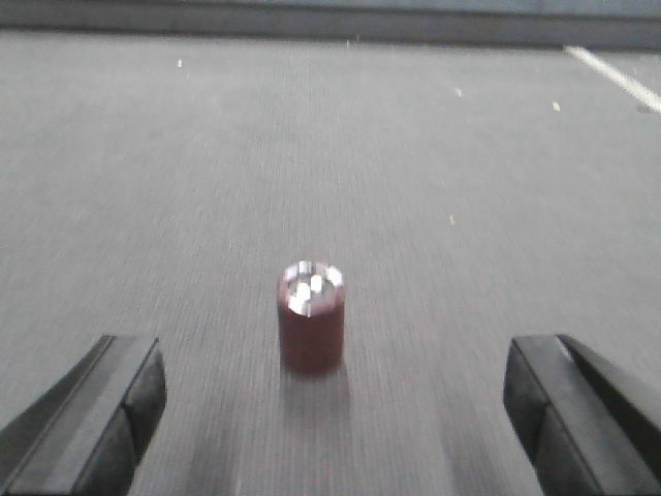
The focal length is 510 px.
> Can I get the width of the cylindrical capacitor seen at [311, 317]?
28 mm
